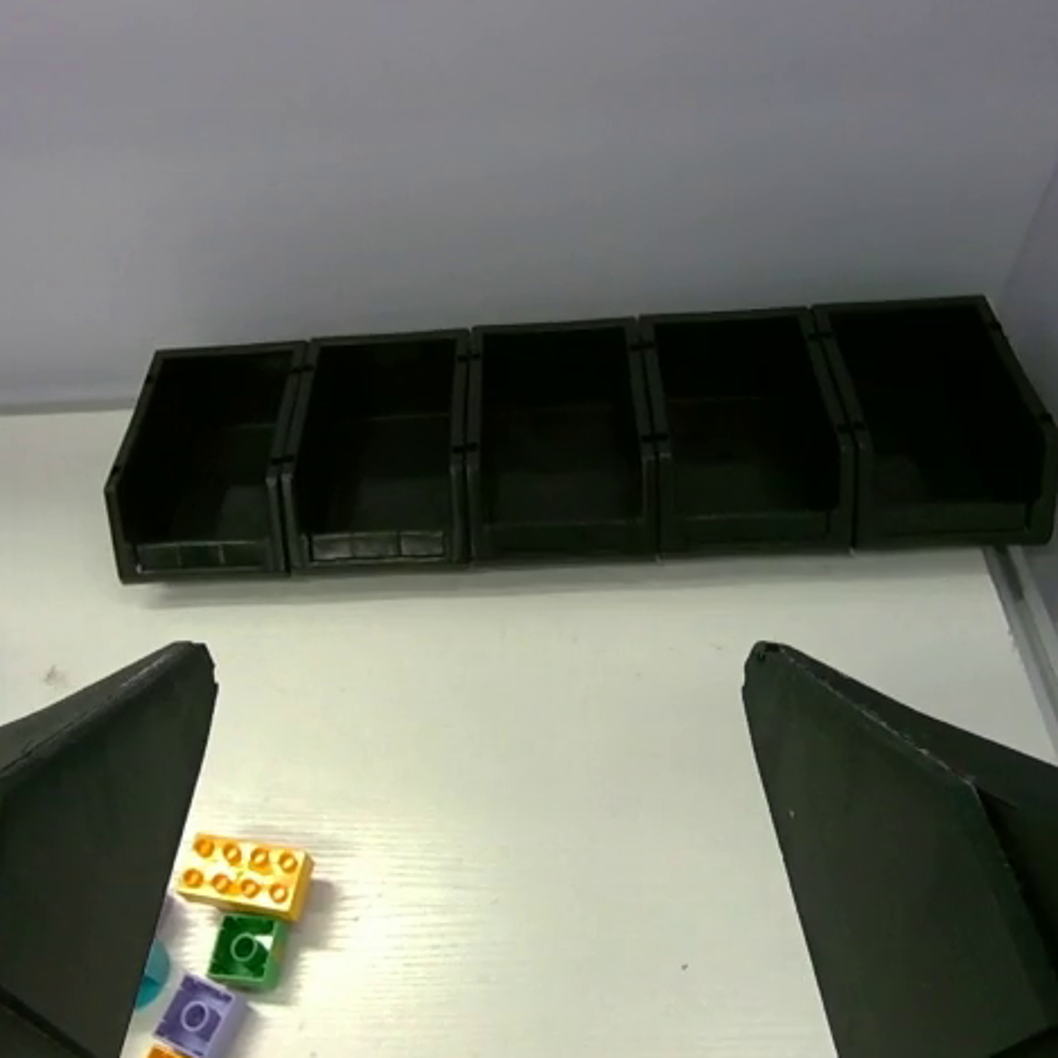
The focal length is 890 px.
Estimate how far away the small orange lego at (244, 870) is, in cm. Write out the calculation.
Physical size ~ 3.4 cm
Edges: (239, 910), (249, 841)
Apparent size = sqrt((249 - 239)**2 + (910 - 841)**2) = 70 px
Depth = focal length * physical size / apparent size = 890 * 3.4 / 70 = 43.2 cm
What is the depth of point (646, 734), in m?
0.523
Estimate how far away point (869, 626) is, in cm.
55.2
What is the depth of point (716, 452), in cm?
65.0
